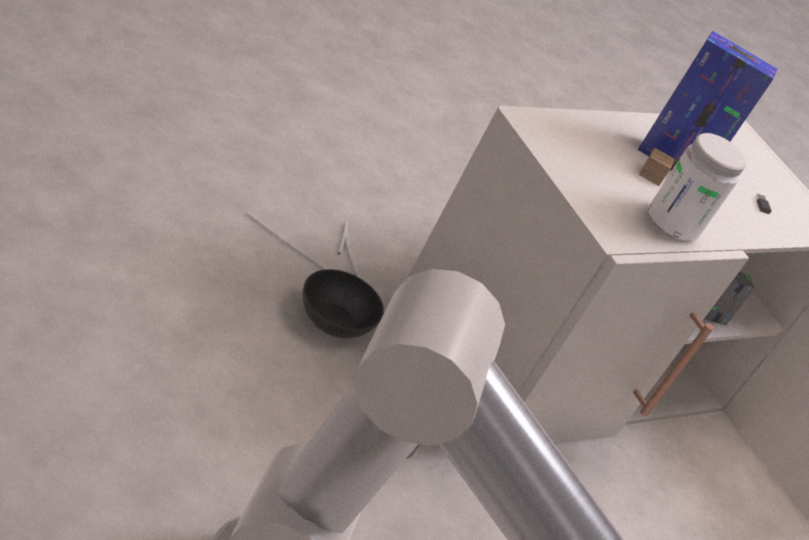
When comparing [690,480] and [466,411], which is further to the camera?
[690,480]

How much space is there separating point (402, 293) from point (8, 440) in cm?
49.9

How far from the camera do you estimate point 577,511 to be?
106.6 cm

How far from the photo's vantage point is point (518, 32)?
8.307ft

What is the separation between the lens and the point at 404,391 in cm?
105.4

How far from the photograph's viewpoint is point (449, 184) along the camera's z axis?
6.642 ft

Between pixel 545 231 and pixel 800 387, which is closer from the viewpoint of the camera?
pixel 545 231

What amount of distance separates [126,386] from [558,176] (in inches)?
22.04

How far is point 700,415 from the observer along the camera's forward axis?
183.2 cm

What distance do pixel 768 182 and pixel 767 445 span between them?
38.4 centimetres

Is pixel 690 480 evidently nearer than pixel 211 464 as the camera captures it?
No

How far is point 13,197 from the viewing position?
1.607 m

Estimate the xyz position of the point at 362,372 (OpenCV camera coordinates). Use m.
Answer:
(-0.035, 0.086, 1.055)

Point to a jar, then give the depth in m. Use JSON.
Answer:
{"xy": [697, 187], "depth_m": 1.440}

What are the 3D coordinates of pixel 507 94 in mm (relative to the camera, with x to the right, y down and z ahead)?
(191, -324, 2324)

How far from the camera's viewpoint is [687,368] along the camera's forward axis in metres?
1.894

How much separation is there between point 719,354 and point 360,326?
557 millimetres

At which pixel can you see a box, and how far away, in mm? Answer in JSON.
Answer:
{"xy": [709, 98], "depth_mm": 1547}

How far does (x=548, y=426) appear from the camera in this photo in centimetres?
161.7
